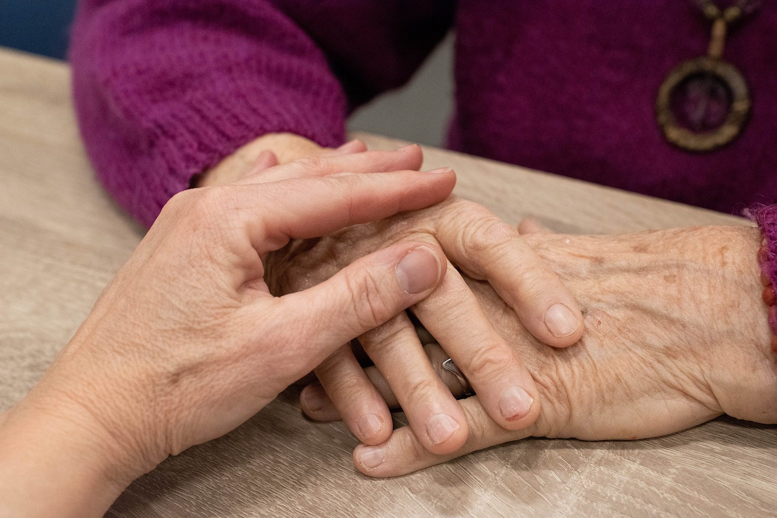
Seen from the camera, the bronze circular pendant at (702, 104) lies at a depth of 36.8 cm.
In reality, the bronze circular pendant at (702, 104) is 4.5 cm wide.
